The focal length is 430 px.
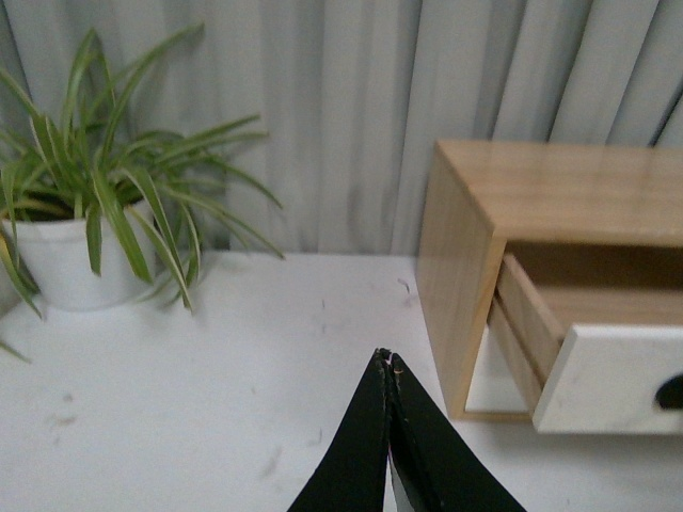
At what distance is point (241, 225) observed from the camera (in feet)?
2.165

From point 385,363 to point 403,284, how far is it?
556 millimetres

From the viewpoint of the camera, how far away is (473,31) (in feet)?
1.655

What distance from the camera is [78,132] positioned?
529 mm

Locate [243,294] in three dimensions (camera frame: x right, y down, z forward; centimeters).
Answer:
(-13.7, 4.6, 59.9)

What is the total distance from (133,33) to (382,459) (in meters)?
0.629

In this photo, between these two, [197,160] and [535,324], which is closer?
[535,324]

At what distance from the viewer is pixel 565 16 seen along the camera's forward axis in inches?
19.59

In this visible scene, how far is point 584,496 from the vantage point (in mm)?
357

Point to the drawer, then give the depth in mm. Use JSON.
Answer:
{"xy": [607, 380], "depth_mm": 241}

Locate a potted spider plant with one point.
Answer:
(81, 229)

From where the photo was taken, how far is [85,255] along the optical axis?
0.503m

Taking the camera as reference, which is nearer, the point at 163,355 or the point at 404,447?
the point at 404,447

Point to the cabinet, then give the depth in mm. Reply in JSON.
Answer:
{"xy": [470, 246], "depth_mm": 369}

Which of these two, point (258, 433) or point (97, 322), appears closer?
point (258, 433)

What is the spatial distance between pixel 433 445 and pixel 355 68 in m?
0.549

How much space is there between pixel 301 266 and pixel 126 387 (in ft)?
1.007

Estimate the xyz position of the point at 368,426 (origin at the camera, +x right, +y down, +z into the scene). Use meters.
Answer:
(0.005, 0.028, 0.073)

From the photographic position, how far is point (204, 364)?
19.01 inches

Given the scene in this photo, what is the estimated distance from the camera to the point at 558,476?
14.63 inches
